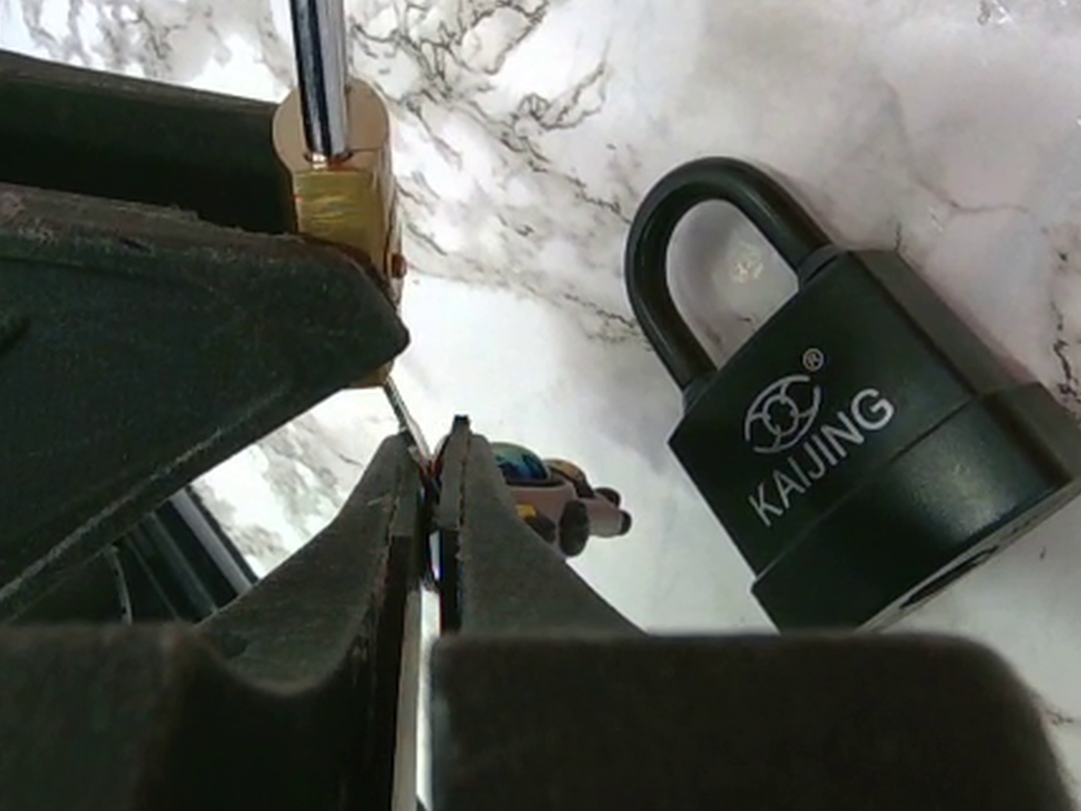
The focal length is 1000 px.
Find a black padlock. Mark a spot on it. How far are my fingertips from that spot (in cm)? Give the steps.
Where the fingertips would meet: at (441, 460), depth ≈ 14.9 cm
Black padlock: at (865, 448), depth ≈ 15.2 cm
Ahead = object depth − fingertip depth = 15.2 − 14.9 = 0.3 cm
Right of the fingertips ≈ 6.5 cm
Down from the fingertips ≈ -0.1 cm
Total distance = √(ahead² + right² + down²) = √(0.3² + 6.5² + (-0.1)²) = 6.5 cm
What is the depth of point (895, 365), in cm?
15.0
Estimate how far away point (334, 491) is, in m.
0.316
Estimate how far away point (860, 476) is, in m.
0.152
